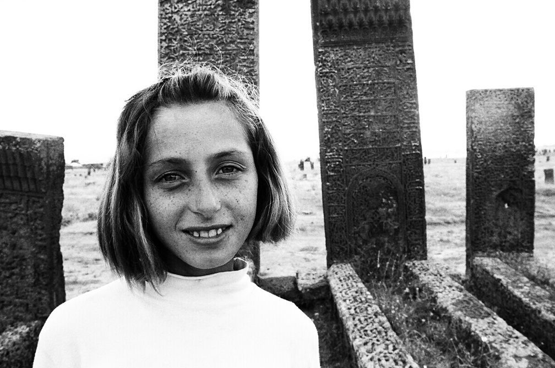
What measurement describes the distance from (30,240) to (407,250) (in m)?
4.20

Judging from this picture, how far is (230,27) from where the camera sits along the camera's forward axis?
5261 millimetres

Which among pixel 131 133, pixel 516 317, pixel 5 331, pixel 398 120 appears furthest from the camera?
pixel 398 120

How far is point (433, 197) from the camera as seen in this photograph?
18.2 meters

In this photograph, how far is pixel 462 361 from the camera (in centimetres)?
353

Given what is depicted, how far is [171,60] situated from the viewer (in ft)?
17.2

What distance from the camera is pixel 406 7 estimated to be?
5.70m

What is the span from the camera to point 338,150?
5.75 meters

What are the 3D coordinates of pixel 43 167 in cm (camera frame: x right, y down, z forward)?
(-197, -14, 389)

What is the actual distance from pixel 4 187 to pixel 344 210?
367 centimetres

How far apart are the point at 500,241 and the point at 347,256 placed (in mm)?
2450

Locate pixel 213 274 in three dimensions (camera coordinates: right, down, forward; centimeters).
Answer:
(-14, 20, 100)

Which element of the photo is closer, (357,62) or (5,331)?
(5,331)

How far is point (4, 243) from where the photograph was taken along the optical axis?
155 inches

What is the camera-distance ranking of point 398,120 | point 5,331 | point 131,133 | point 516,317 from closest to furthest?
point 131,133 → point 5,331 → point 516,317 → point 398,120

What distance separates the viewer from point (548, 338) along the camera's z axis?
4.03m

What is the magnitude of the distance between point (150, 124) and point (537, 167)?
40.0 metres

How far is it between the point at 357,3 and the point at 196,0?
1962mm

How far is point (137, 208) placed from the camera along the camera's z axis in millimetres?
979

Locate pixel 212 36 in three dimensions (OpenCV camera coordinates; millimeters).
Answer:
(-735, -1676, 5256)

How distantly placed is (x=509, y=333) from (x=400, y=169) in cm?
257

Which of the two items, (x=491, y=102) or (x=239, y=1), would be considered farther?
(x=491, y=102)

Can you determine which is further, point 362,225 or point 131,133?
point 362,225
